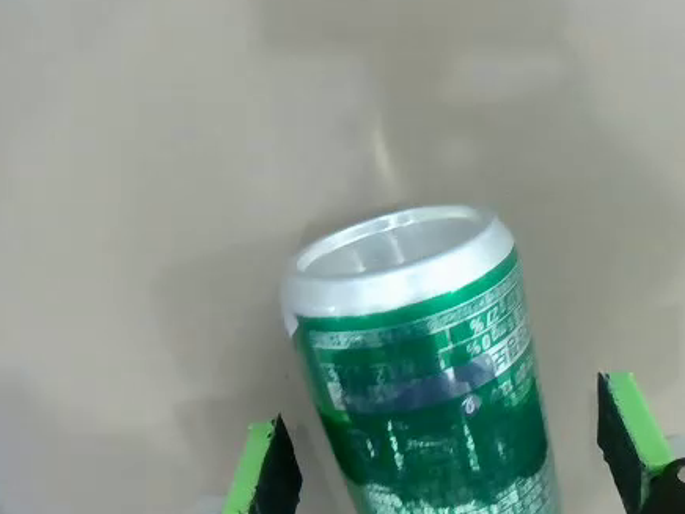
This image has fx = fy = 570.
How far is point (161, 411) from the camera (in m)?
0.158
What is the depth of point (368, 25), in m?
0.140
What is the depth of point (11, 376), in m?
0.150
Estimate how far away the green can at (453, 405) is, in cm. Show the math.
Physical size: about 4.8 cm
Edge pixels: (323, 427), (540, 391)
Size in the image = sqrt((540 - 323)^2 + (427 - 391)^2) = 220 px
Depth = focal length * physical size / size in the image = 570 * 4.8 / 220 = 12.4 cm
